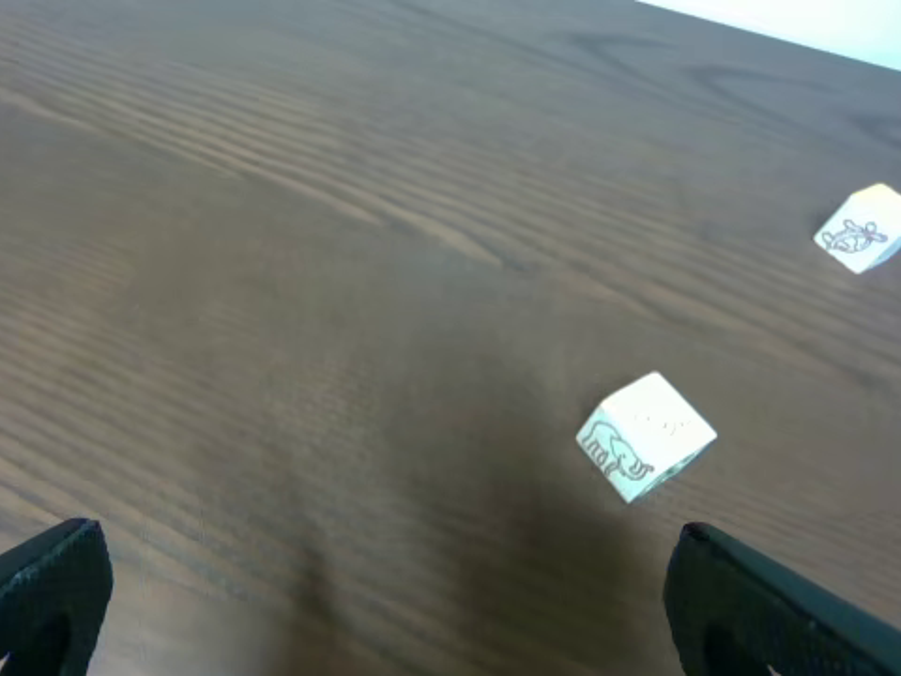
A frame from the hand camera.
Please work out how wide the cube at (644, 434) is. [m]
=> 0.038 m
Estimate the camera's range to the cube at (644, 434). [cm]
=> 20.5 cm
